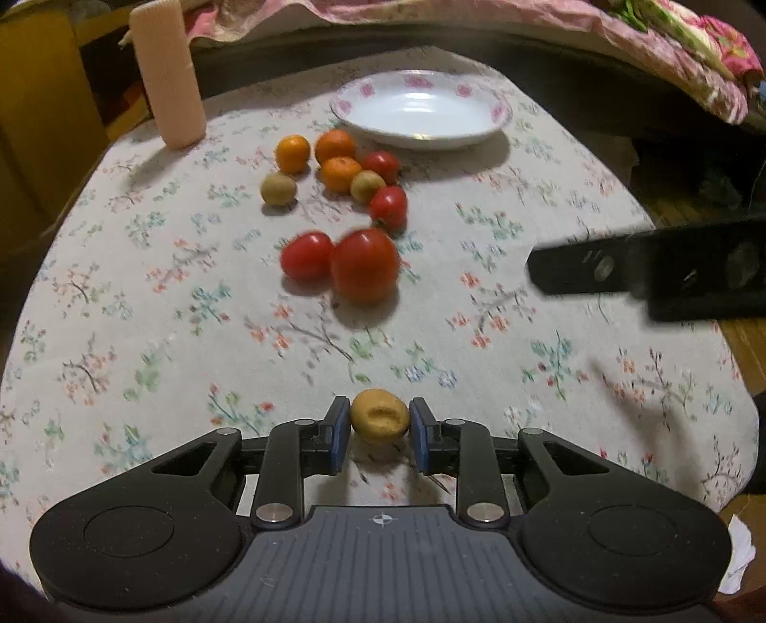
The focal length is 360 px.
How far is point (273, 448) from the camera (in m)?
0.088
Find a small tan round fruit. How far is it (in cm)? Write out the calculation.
Location: (378, 414)
Edges: (380, 388), (380, 444)
Size in pixels = 444 - 388 = 56 px
Actual size ~ 2.3 cm
Depth = focal length * actual size / size in pixels = 360 * 2.3 / 56 = 14.8 cm
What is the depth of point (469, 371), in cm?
19.0
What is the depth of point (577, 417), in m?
0.173
